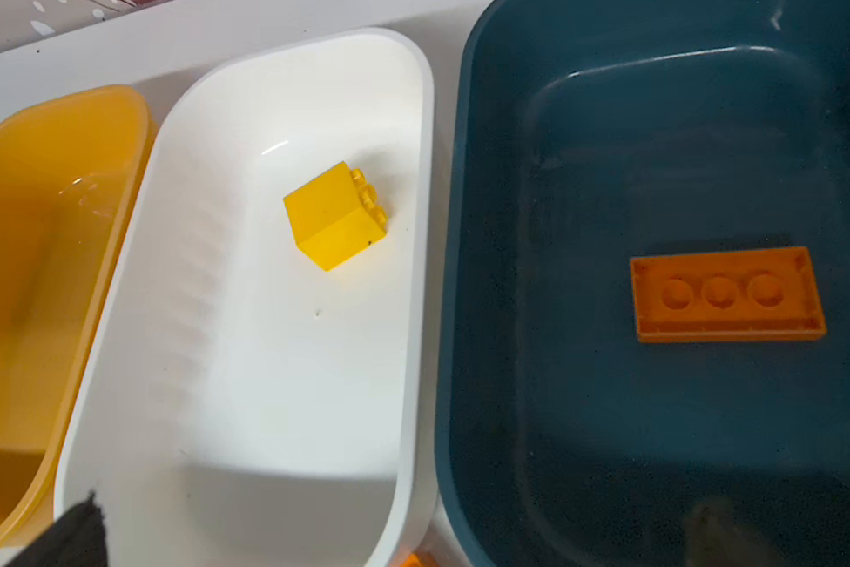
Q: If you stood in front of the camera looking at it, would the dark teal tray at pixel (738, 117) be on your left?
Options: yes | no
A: yes
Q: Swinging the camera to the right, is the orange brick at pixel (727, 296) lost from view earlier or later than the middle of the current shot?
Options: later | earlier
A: later
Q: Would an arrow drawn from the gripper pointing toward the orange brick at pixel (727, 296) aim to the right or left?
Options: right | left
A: right
